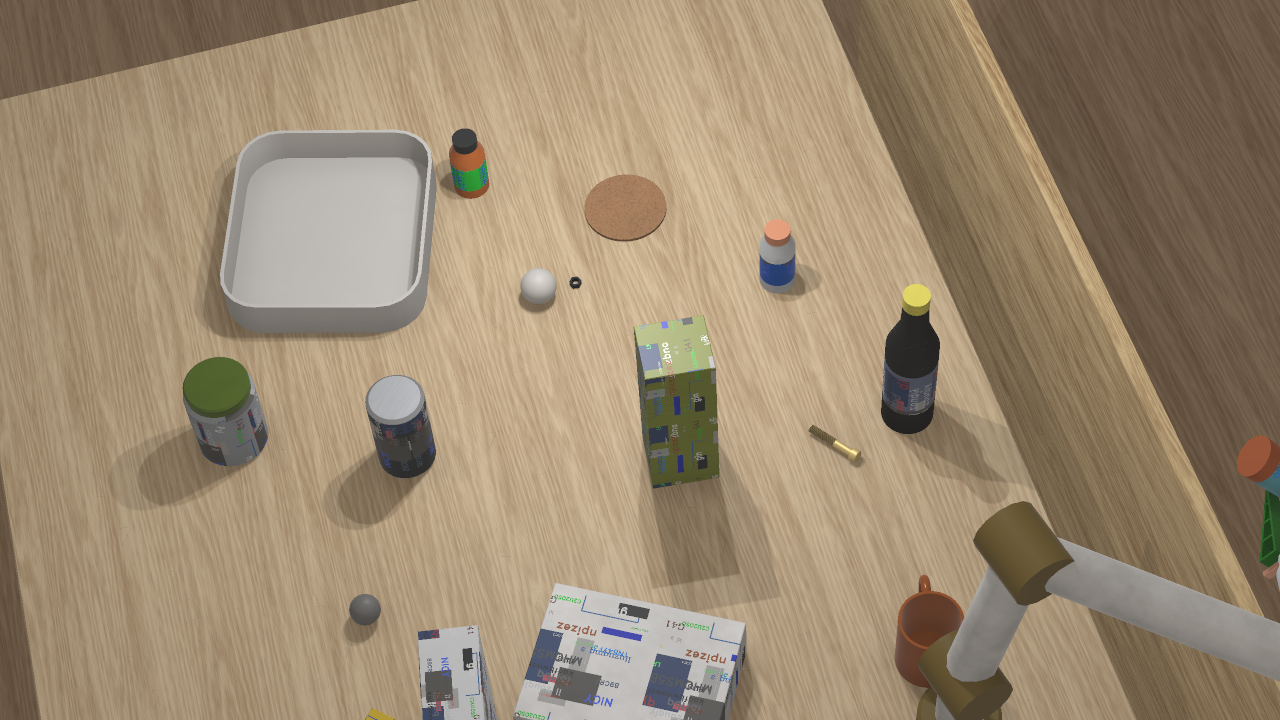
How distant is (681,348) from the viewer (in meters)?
2.65

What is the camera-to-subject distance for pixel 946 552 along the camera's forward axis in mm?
2756

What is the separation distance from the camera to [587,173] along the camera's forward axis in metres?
3.08

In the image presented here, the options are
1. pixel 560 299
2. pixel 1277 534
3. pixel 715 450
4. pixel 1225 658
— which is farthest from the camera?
pixel 560 299

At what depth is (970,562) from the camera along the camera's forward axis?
2747mm

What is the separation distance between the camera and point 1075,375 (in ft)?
9.68

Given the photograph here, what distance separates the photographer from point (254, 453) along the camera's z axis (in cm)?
285.2

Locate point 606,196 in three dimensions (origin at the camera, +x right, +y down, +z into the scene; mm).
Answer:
(-41, -200, 3050)

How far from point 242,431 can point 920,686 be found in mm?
808

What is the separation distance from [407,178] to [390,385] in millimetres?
404

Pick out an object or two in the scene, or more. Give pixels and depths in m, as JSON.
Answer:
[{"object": "can", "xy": [400, 426], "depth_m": 2.746}, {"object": "mug", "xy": [923, 628], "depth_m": 2.694}]

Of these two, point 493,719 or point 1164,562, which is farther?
point 1164,562

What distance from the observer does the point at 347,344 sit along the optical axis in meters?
2.95

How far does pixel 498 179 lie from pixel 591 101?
0.17 meters

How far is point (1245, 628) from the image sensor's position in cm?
236.2

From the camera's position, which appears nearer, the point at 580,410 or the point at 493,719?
the point at 493,719

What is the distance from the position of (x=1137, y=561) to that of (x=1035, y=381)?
0.32 meters

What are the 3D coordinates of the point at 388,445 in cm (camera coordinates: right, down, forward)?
(-28.1, 9.5, 278.1)
